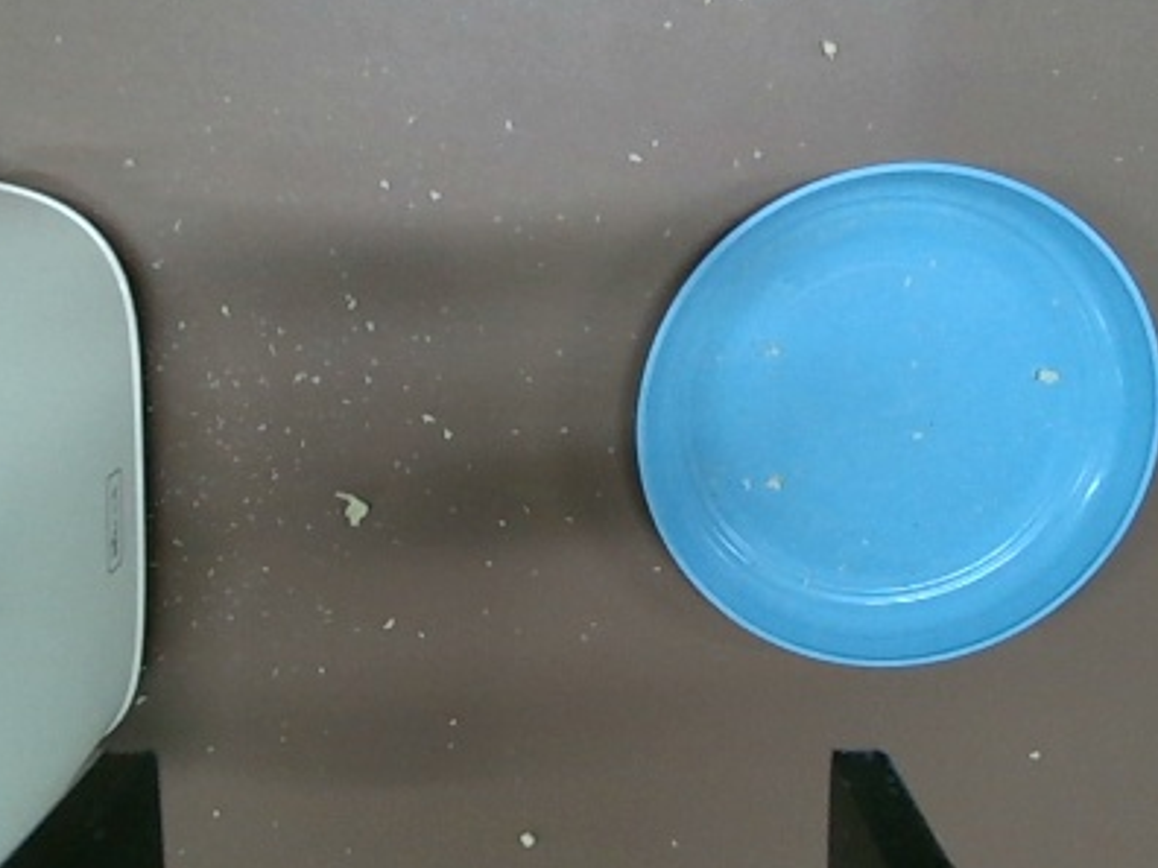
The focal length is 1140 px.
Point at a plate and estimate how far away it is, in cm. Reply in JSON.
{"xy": [902, 390], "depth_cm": 44.1}
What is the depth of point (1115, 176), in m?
0.43
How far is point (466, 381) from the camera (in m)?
0.44
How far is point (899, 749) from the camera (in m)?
0.49
